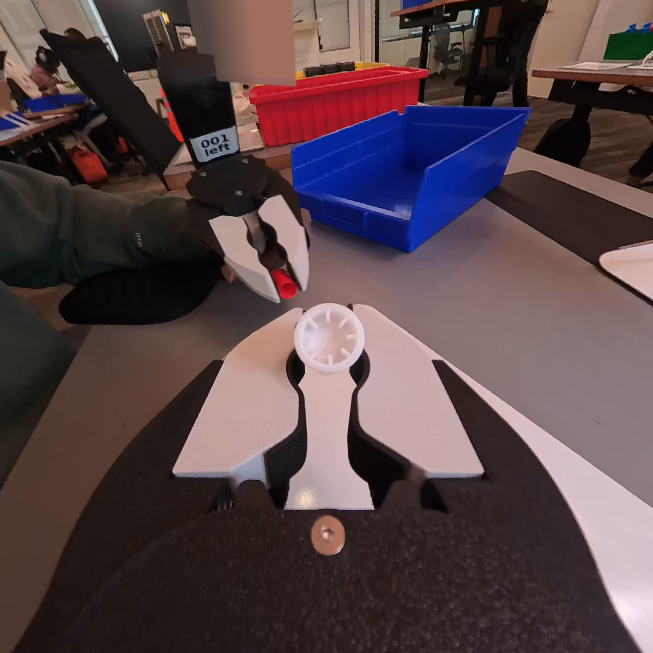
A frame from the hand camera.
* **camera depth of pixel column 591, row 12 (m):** 3.47
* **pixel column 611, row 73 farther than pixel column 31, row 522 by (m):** 1.15
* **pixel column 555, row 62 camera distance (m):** 3.99
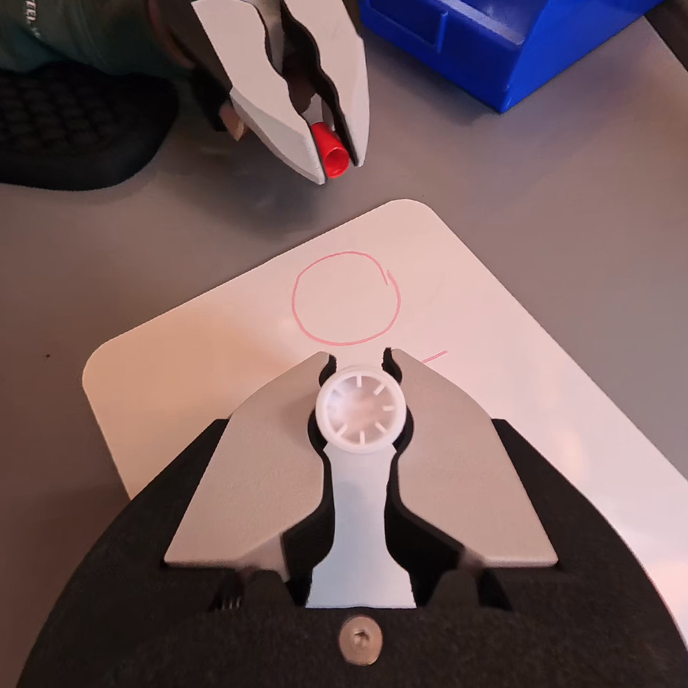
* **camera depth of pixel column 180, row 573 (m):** 0.06
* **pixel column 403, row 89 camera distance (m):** 0.32
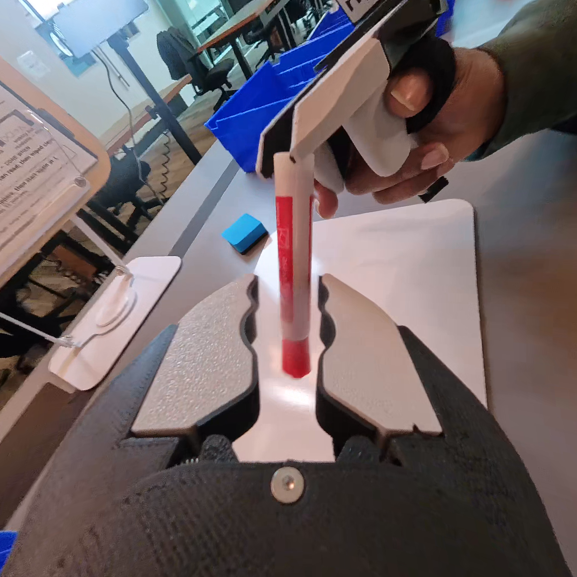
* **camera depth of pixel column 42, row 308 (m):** 2.63
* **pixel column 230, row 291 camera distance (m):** 0.11
